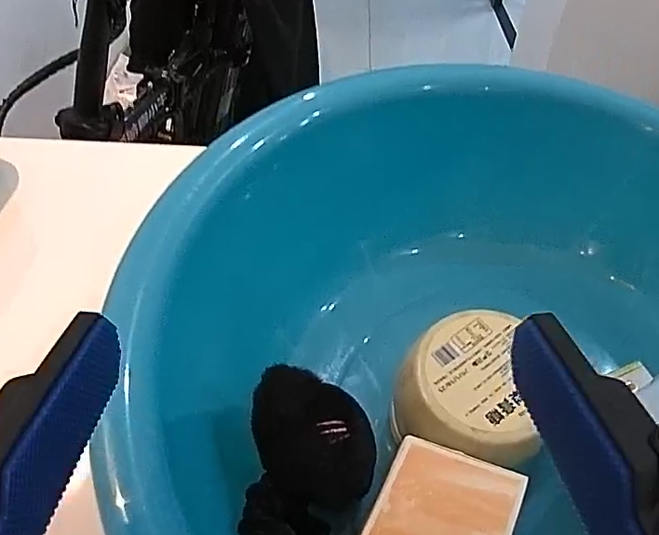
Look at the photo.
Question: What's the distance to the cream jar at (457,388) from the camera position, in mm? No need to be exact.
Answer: 221 mm.

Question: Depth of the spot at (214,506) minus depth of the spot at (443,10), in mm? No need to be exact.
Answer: -1927 mm.

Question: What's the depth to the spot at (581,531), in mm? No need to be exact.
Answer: 228 mm.

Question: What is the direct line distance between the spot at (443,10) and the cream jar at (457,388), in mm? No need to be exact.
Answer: 2198 mm.

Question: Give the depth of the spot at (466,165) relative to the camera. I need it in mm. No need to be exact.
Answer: 300 mm.

